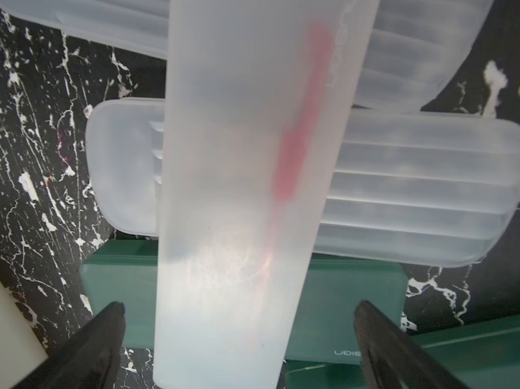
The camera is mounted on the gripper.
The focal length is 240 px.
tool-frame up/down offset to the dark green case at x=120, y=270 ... down: 2.8 centimetres
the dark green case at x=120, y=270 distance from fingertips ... 9.3 centimetres
